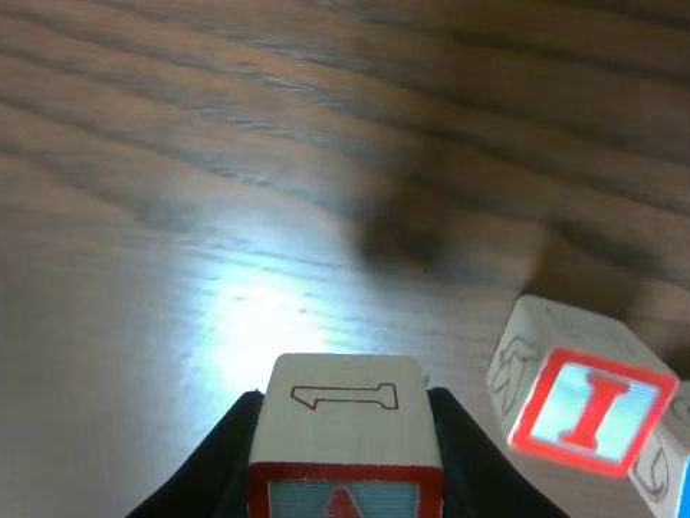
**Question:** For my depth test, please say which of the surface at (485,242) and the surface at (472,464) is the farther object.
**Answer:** The surface at (485,242)

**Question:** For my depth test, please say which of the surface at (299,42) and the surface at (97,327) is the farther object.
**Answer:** The surface at (97,327)

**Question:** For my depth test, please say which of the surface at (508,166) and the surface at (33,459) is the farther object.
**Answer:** The surface at (33,459)

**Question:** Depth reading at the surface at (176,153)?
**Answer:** Approx. 0.131 metres

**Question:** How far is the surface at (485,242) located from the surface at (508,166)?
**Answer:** Approx. 0.021 metres

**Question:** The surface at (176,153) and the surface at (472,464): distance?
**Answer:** Approx. 0.110 metres

